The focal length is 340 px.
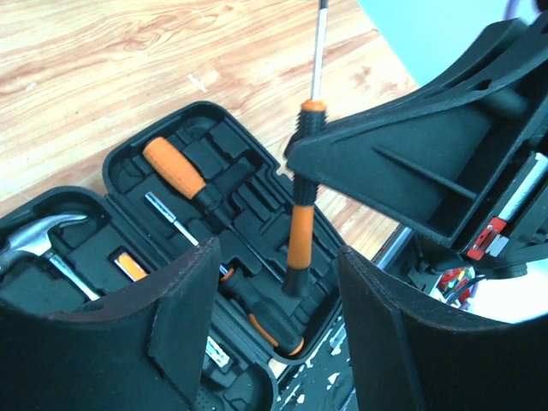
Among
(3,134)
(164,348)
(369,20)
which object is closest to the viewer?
(164,348)

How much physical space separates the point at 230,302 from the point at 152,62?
0.873 feet

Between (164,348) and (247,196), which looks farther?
(247,196)

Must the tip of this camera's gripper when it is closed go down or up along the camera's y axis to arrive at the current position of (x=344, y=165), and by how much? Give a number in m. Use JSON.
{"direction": "up", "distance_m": 0.037}

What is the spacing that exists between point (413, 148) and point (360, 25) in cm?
51.4

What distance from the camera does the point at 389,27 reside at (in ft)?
1.990

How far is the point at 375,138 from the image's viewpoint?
14.0 centimetres

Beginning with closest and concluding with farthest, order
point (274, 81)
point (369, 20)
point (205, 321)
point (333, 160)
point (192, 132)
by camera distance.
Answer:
point (205, 321) → point (333, 160) → point (192, 132) → point (274, 81) → point (369, 20)

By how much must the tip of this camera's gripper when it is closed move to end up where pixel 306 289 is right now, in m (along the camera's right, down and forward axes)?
(0.015, 0.022, 0.019)

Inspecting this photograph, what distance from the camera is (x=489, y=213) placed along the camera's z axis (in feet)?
0.443

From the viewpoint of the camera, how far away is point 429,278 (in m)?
0.447

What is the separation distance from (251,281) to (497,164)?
0.768 ft

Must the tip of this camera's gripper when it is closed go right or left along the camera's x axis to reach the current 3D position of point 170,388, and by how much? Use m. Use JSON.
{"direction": "left", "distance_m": 0.027}

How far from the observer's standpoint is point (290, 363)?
11.79 inches

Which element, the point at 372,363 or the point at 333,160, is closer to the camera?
the point at 372,363

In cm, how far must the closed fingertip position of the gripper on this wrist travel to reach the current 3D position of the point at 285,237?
20.9

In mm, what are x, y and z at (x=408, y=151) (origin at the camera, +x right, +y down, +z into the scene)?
(55, -24, 143)

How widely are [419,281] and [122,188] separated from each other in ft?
1.207

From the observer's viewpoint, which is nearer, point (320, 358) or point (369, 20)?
point (320, 358)

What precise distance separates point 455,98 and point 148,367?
13.7cm

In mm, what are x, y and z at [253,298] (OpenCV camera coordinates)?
(-24, 81, 300)

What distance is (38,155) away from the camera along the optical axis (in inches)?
11.06

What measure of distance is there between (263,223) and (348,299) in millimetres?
225

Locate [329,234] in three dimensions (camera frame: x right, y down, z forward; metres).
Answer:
(0.054, 0.028, 0.363)

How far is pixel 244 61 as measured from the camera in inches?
16.48

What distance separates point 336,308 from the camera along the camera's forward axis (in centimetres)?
34.1

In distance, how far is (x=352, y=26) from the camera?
1.808 ft
